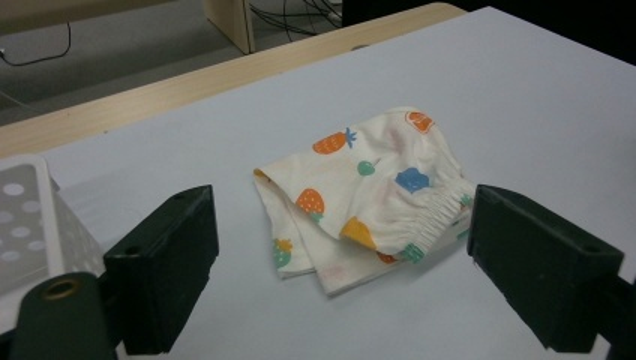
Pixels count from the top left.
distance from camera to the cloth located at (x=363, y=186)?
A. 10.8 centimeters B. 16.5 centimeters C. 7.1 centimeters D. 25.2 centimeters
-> D
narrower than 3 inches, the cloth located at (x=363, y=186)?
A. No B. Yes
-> A
